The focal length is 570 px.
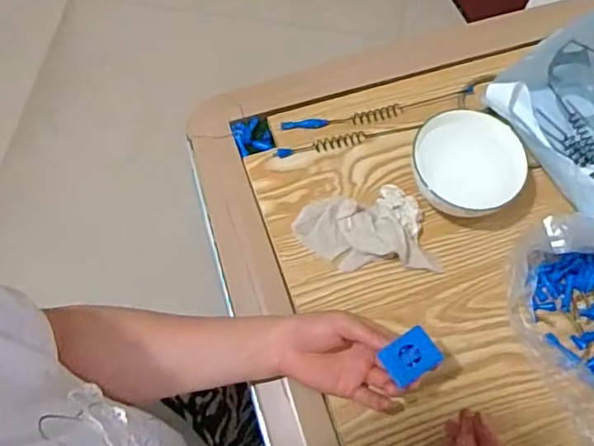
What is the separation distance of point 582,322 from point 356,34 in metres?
1.36

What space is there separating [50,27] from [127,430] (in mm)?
1733

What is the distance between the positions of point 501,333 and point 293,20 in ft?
4.82

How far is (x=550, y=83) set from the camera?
26.11 inches

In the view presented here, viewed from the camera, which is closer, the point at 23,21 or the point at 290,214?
the point at 290,214

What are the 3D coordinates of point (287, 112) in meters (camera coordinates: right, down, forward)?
(-0.011, -0.127, 0.658)

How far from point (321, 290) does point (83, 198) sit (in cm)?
121.3

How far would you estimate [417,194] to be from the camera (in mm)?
606

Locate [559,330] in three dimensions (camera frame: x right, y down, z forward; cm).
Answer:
(25.4, 10.4, 55.1)

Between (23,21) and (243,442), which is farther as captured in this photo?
(23,21)

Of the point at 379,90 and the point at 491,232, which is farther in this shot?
the point at 379,90

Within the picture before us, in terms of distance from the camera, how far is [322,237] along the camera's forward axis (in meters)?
0.58

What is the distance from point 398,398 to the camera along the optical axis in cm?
52.1

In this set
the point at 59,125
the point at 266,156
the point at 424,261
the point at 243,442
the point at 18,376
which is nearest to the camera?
the point at 18,376

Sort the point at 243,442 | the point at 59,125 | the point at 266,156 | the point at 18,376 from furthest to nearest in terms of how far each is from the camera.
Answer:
the point at 59,125, the point at 243,442, the point at 266,156, the point at 18,376

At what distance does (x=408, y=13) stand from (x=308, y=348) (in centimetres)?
147.7

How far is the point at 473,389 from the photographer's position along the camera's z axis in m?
0.53

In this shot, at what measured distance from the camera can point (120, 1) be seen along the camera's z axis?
72.63 inches

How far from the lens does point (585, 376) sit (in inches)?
20.90

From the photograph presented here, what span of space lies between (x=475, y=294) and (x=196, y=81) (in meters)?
1.35

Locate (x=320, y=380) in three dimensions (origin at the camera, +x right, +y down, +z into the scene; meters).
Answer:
(0.021, 0.139, 0.503)

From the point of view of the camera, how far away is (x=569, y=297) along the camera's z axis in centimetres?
56.0

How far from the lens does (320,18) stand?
5.847 feet
